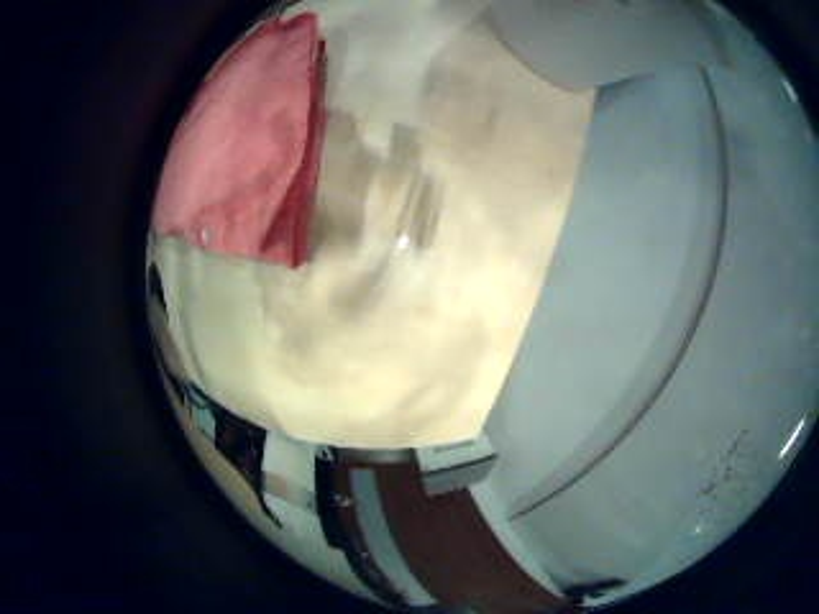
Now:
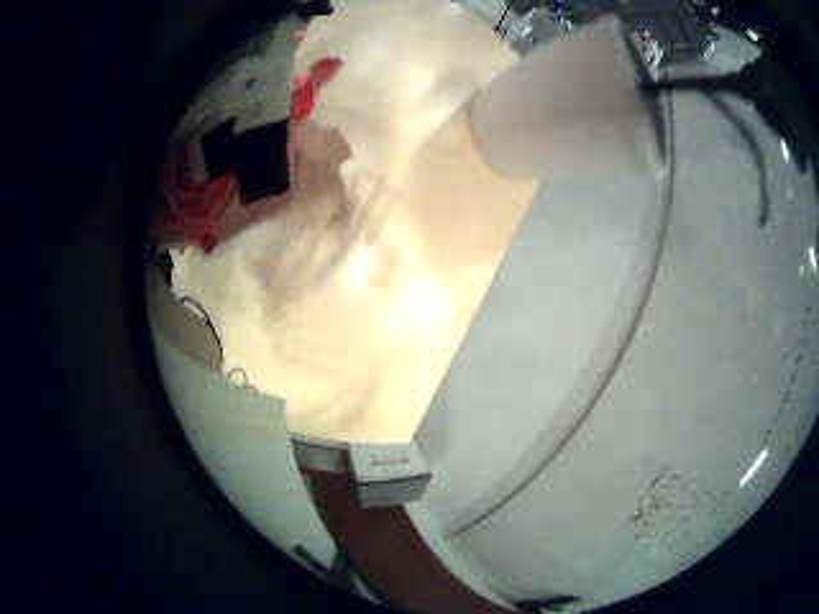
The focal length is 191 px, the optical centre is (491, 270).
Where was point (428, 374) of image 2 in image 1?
[495, 359]
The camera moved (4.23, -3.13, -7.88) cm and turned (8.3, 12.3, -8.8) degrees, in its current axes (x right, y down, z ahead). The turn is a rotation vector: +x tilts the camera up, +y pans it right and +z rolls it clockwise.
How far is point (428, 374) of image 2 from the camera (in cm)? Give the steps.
Same point in image 1: (495, 359)
Lens distortion: too large to triangulate
Estimated depth ≈ 28.8 cm
